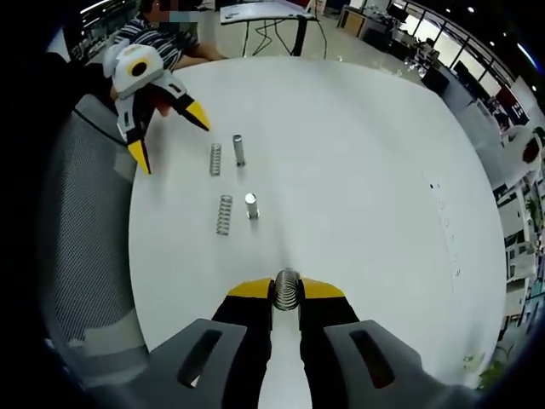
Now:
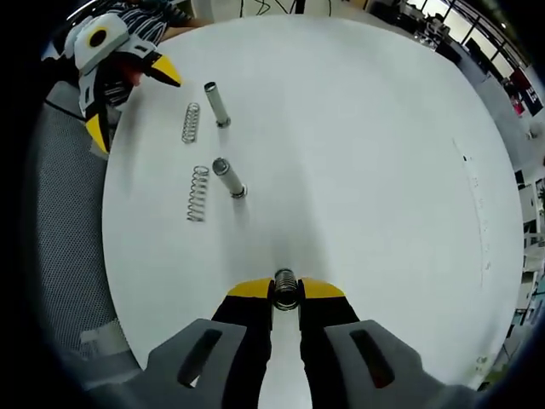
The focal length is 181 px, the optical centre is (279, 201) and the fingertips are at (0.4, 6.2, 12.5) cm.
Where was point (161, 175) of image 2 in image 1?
[192, 199]
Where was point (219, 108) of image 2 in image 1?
[240, 153]
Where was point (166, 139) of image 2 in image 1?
[194, 170]
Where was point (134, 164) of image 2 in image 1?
[164, 187]
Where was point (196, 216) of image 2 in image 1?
[223, 231]
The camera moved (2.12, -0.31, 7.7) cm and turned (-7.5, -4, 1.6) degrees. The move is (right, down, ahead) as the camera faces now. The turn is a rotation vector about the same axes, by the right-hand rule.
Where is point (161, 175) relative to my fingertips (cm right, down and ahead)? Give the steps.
Match in image 1: (192, 199)
Lens distortion: too large to triangulate
Estimated depth ≈ 16.8 cm
Right of the camera ≈ -13.1 cm
Down from the camera ≈ -2.9 cm
From the fingertips = (right, down, depth) - fingertips = (-13.1, -2.9, 16.8) - (0.4, 6.2, 12.5) = (-13.5, -9.1, 4.3) cm
Between the fingers? no
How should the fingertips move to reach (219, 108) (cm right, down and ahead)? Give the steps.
Match in image 1: (240, 153)
Lens distortion: too large to triangulate
Estimated depth ≈ 15.7 cm
Right of the camera ≈ -6.0 cm
Down from the camera ≈ -9.4 cm
From the fingertips = (right, down, depth) - fingertips = (-6.0, -9.4, 15.7) - (0.4, 6.2, 12.5) = (-6.4, -15.6, 3.2) cm
Between the fingers? no
